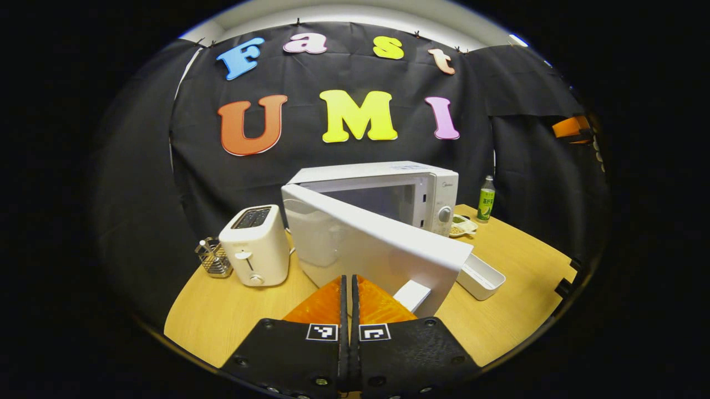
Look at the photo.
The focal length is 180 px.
I want the depth gap: how far behind point (396, 163) is point (311, 131) (mm)? A rough figure will do.
Answer: Approximately 101 millimetres.
I wonder if point (267, 262) is further away from the camera than point (224, 157). Reply YES or NO.
Answer: NO
farther from camera: point (274, 261) or point (321, 199)?
Answer: That would be point (274, 261).
Could you estimate how far point (409, 246) is from the camera (mm)? A rough figure will do.
Answer: Around 124 millimetres.
